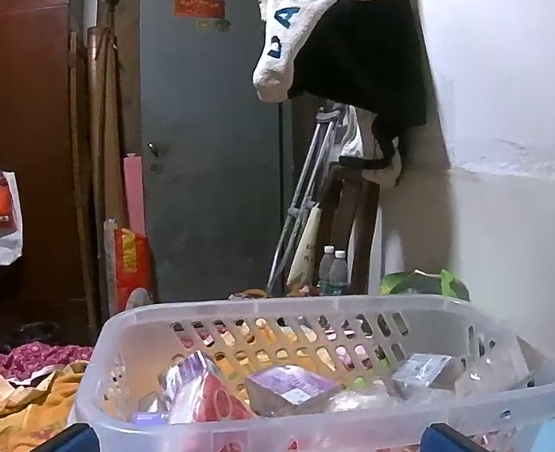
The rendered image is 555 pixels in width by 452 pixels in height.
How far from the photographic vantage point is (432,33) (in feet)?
4.178

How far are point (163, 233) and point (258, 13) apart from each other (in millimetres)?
1330

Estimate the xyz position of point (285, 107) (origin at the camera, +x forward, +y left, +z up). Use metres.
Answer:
(2.747, -0.045, 0.672)

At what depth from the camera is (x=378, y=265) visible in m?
1.683

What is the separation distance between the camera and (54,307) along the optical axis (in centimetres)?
219.4

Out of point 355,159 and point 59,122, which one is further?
point 59,122

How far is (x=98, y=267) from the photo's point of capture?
95.23 inches

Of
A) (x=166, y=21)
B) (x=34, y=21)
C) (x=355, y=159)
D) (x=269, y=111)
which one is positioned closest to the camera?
(x=355, y=159)

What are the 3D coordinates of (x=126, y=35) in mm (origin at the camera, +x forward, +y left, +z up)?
(2542, 812, 1086)

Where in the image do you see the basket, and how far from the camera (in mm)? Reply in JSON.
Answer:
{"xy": [325, 422], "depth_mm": 205}

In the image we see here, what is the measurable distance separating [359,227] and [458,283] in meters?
0.836

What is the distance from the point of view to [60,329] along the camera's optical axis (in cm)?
221.4

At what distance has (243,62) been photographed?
2.630 meters

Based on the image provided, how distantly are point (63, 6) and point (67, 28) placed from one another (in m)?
0.120

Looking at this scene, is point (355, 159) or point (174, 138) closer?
point (355, 159)

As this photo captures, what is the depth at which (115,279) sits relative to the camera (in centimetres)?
240.1

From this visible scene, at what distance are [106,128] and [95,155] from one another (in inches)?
6.41

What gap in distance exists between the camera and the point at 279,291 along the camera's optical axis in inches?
76.26
